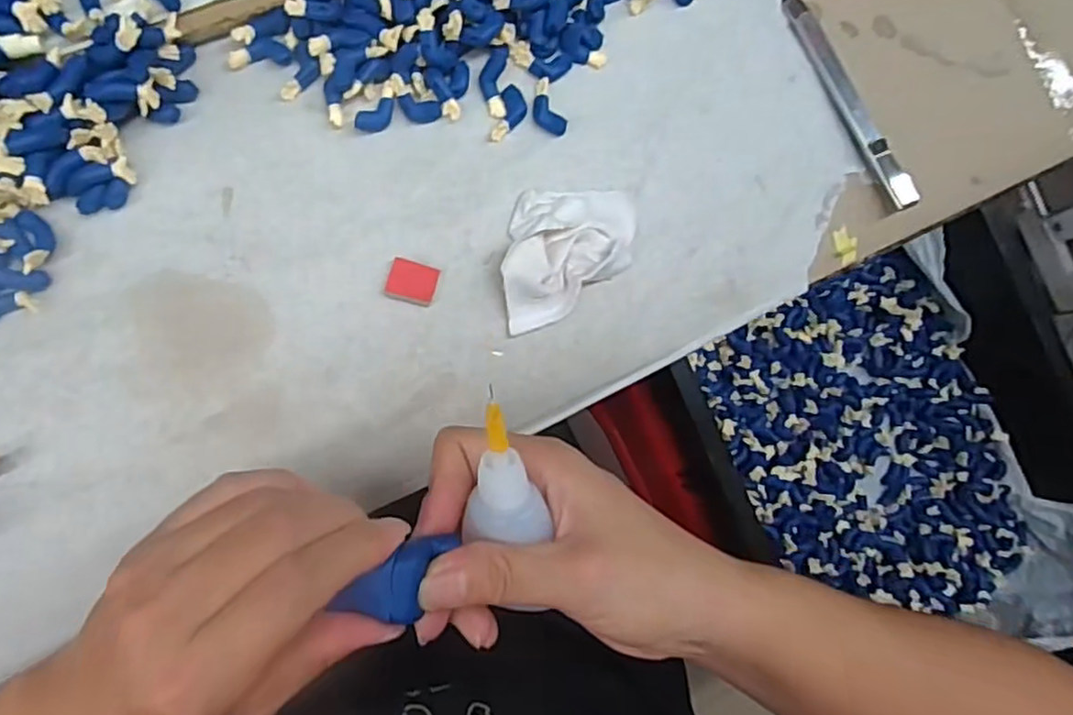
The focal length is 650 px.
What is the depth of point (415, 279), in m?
0.300
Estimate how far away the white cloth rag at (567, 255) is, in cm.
30.5
